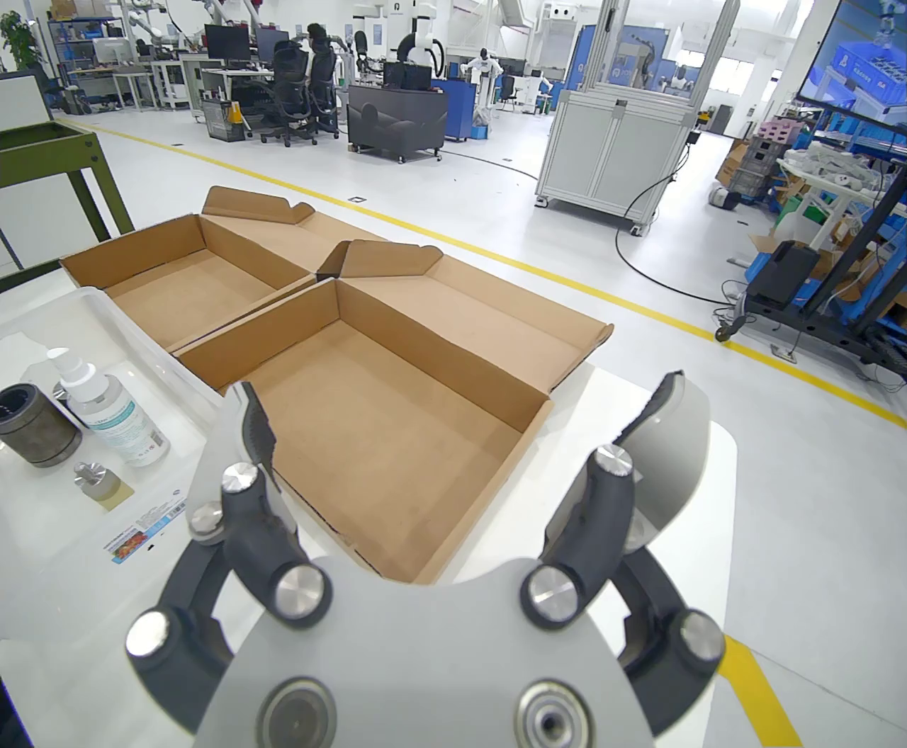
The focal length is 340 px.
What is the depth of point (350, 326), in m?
0.493
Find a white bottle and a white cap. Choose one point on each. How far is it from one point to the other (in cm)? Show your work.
White bottle: pixel (99, 398), depth ≈ 26.4 cm
White cap: pixel (80, 377), depth ≈ 25.0 cm
Offset in the image plane ≈ 1.8 cm
Depth offset = 26.4 - 25.0 = 1.4 cm
Straight-line distance = √(offset in the image plane² + depth offset²) = √(1.8² + 1.4²) = 2.3 cm
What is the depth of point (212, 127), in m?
3.550
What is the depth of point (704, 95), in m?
2.008
